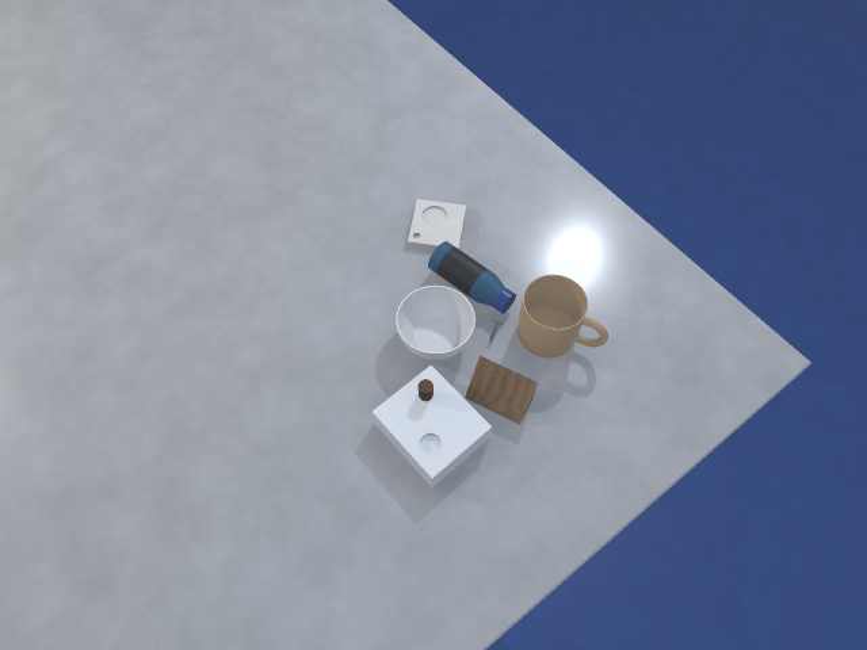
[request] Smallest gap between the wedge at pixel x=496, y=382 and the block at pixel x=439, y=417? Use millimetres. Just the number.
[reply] 12
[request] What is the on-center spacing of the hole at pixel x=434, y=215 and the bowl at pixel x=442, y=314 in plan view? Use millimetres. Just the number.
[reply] 183
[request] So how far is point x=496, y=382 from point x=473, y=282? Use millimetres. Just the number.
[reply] 136
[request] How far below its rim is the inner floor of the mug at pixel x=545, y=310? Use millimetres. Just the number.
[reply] 69
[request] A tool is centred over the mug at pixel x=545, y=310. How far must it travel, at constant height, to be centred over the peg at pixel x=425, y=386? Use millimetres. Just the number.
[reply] 181
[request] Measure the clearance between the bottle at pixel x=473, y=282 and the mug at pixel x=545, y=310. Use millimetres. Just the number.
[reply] 17
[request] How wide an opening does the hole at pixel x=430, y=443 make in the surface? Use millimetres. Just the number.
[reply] 23
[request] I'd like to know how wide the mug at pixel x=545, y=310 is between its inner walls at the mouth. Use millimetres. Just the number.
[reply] 73
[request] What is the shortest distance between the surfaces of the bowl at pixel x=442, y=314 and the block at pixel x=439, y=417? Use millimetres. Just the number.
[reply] 9
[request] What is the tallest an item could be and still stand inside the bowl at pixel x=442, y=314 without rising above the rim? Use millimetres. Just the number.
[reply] 42
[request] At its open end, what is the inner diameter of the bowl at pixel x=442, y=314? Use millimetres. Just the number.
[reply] 91
